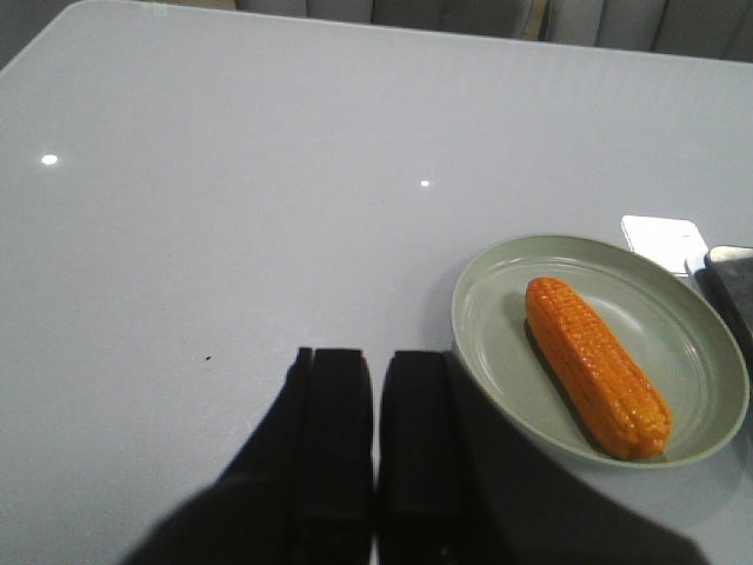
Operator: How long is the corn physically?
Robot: I'd guess 0.131 m.
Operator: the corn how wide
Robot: That'd be about 0.048 m.
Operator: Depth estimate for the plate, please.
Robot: The camera is 0.408 m from the plate.
